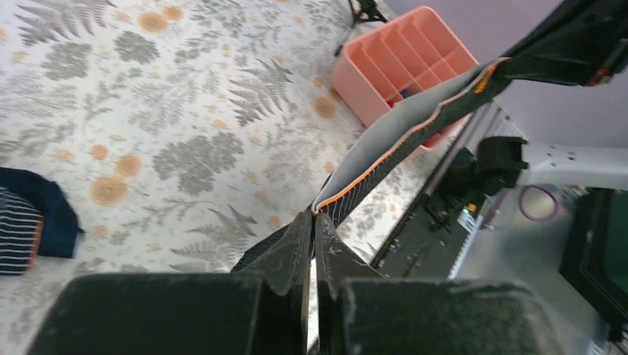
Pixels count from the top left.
What's the z-distance of point (173, 244) from the camera in inches? Digits only. 16.7
In the actual world, point (173, 244) is how far from point (161, 112) in inches? Digits only. 7.7
How far off is point (132, 263) from whoever took this picture in inches? Digits only. 15.7
Tell which is farther away: point (509, 73) or point (228, 155). point (228, 155)
